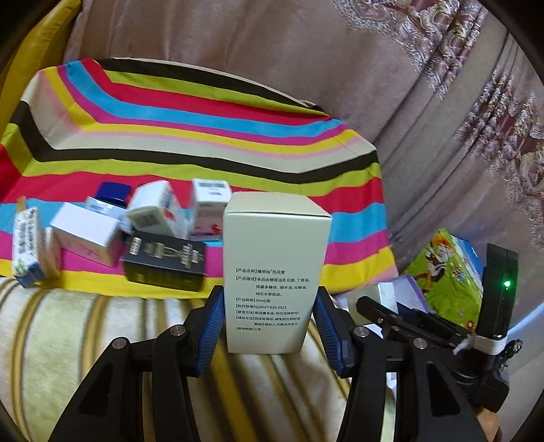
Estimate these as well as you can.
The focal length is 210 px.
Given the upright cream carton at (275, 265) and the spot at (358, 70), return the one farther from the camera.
The spot at (358, 70).
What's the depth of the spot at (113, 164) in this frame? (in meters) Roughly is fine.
0.27 m.
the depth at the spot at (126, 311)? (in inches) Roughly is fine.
5 in.
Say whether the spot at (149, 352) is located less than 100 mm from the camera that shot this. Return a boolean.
True
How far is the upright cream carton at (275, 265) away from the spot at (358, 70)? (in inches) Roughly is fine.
29 in.
